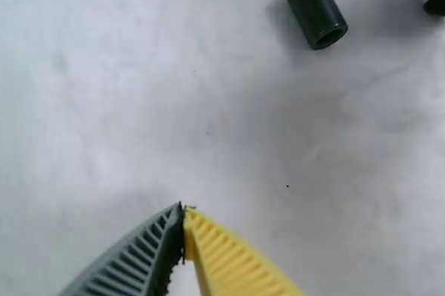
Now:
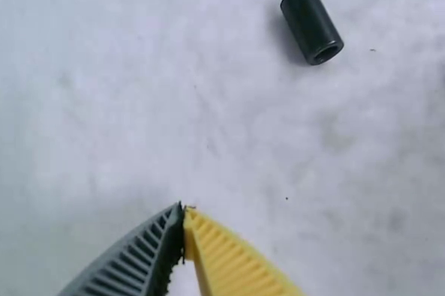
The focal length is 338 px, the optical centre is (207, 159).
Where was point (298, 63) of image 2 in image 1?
[300, 48]
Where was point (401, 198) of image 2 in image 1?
[403, 185]
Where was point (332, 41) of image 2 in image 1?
[336, 24]
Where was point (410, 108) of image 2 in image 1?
[415, 93]
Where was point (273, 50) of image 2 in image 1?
[275, 34]
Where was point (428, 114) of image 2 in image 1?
[433, 99]
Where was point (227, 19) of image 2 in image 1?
[227, 2]
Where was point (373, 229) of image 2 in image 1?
[375, 217]
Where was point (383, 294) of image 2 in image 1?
[384, 281]
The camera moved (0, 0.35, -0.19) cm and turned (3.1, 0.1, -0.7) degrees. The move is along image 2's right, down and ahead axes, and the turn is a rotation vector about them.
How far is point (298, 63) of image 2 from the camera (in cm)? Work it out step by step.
Match in image 1: (300, 48)
Lens distortion: small
Corrected for the turn = (300, 48) rotated by (-3.1, -0.1, 0.7) degrees = (299, 69)
Parallax in y = 69 - 63 = 6 px, too small to triangulate
Depth by eye ≈ 17.2 cm
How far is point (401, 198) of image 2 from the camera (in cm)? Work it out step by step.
Match in image 1: (403, 185)
Lens distortion: small
Corrected for the turn = (403, 185) rotated by (-3.1, -0.1, 0.7) degrees = (403, 206)
Parallax in y = 206 - 198 = 8 px, too small to triangulate
Depth by eye ≈ 15.4 cm
